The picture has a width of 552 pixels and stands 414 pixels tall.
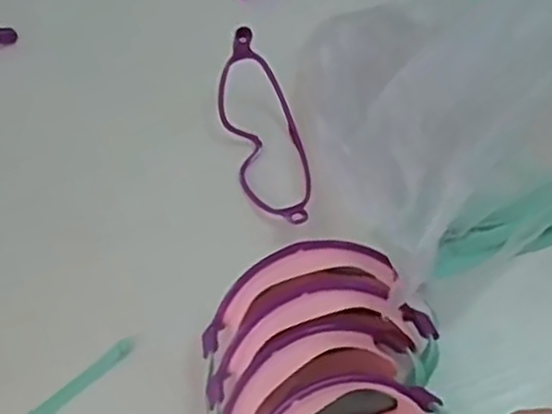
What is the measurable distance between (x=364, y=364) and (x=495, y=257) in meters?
0.130

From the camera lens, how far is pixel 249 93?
2.017 ft

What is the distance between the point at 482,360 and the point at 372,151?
6.98 inches

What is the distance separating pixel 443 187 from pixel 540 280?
16.2 cm

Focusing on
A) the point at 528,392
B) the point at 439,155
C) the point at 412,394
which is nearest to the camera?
the point at 439,155

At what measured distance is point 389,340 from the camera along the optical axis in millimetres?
504

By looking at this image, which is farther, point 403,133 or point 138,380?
point 138,380

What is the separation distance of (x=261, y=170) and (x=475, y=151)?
0.214 m

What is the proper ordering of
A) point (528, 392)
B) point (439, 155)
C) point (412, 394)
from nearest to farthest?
point (439, 155), point (412, 394), point (528, 392)

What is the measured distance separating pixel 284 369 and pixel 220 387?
4.9 centimetres

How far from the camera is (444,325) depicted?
0.555 meters

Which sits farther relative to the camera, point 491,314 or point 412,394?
point 491,314

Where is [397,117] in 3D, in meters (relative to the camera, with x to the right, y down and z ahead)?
(0.074, -0.054, 0.456)

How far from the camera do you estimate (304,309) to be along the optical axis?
0.495 meters

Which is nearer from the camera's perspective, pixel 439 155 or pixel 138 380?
pixel 439 155

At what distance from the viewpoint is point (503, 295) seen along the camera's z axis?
55.0cm

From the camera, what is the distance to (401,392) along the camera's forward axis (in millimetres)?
483

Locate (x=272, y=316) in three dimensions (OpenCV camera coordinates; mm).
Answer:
(-2, 72, 499)

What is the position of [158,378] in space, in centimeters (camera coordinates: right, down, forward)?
(-8.1, 11.9, 52.2)

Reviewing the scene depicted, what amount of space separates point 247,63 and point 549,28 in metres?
0.247

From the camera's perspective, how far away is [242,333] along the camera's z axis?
502 millimetres

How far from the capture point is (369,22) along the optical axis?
593mm

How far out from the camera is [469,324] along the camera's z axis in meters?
0.554
